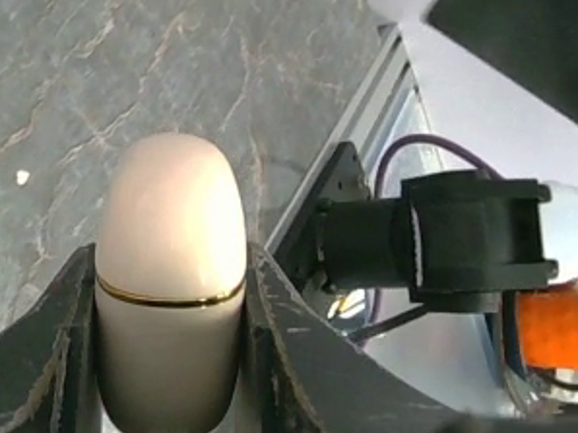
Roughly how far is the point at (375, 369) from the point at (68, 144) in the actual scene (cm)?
28.5 cm.

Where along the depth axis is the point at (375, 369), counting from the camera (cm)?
9.0 cm.

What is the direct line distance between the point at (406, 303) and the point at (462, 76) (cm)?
24.0 cm.

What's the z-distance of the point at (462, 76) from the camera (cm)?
78.1 cm.

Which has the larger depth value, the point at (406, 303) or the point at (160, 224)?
The point at (406, 303).

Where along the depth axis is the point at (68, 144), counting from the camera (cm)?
34.7 cm.

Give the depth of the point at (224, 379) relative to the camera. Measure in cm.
11.6 cm.

